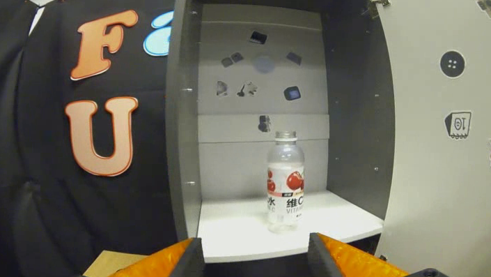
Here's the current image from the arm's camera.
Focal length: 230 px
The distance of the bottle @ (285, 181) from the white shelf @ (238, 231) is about 14cm.
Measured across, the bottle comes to 6cm.
